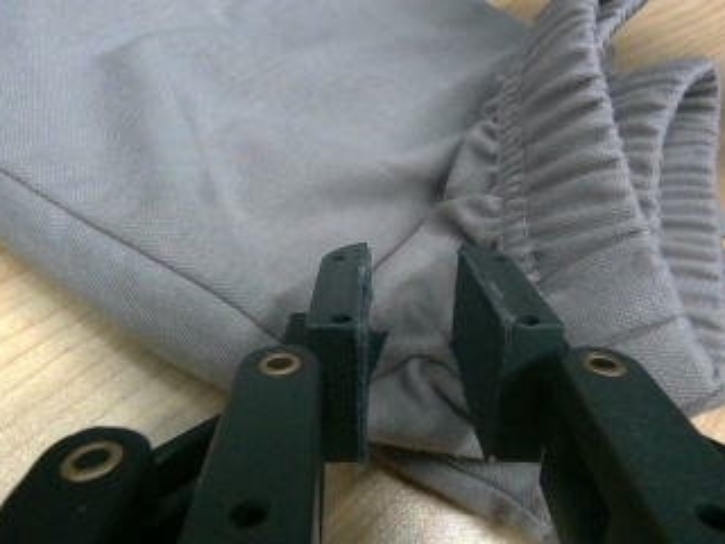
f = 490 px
Q1. Estimate how far from the lens point (105, 311) is. Reply in plain English.
A1. 0.100 meters, roughly.

Q2. If I'm looking through this camera, how far away is point (261, 223)? Reply in plain English.
A2. It's roughly 0.116 meters from the lens.

Q3. is point (501, 359) nearer to camera compared to point (531, 98)
Reply YES or NO.
A3. YES

